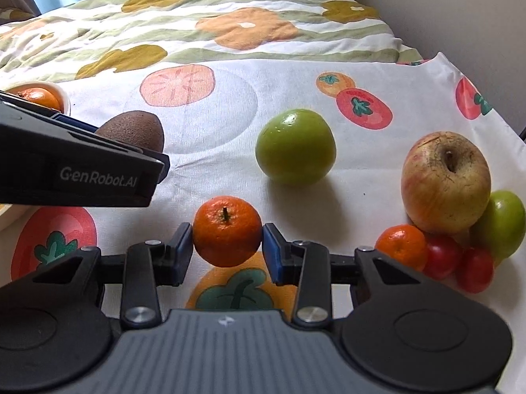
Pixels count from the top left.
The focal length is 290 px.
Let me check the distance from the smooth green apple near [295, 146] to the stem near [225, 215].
3.0 inches
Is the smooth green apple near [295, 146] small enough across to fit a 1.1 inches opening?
Nope
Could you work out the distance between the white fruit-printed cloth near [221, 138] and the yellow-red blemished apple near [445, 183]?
7.0 inches
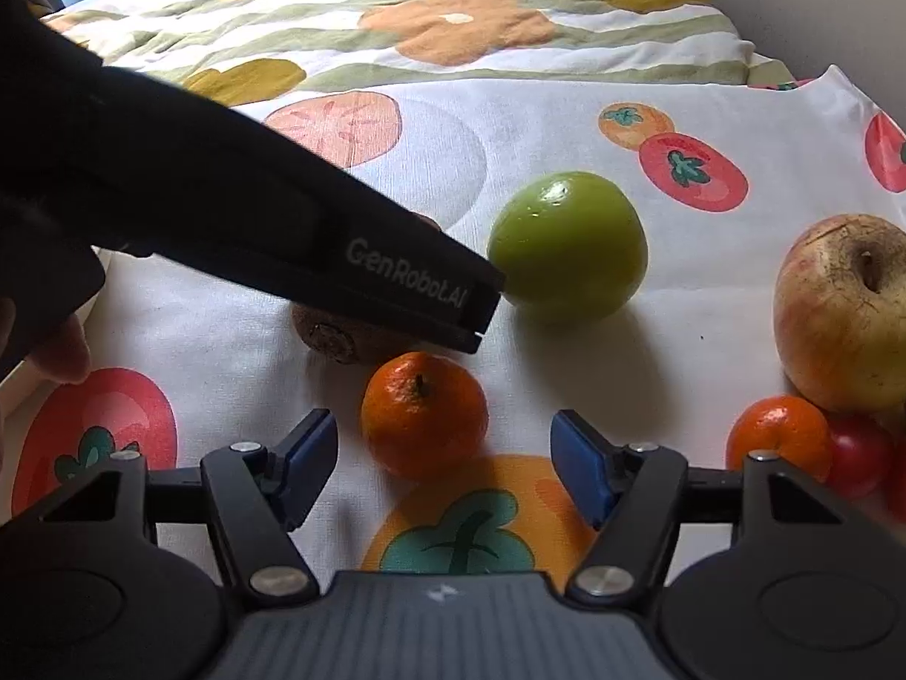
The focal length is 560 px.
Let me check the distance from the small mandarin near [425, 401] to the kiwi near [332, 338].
1.6 inches
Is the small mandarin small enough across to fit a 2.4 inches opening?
Yep
